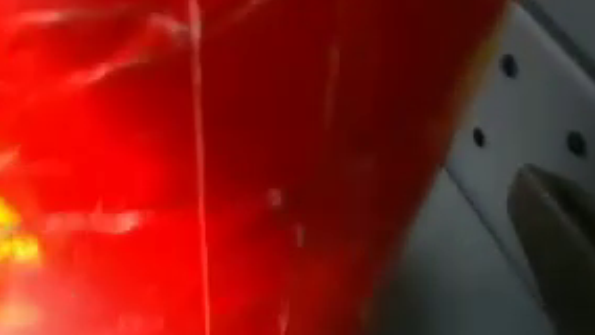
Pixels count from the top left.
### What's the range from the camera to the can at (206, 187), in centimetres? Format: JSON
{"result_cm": 4.9}

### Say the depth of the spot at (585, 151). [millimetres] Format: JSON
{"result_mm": 153}

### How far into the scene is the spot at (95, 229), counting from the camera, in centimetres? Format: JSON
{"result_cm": 5.0}

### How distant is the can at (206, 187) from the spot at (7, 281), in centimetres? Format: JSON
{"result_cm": 2.3}

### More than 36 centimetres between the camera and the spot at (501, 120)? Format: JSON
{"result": false}

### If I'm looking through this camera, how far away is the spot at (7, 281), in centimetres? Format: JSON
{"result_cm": 5.8}

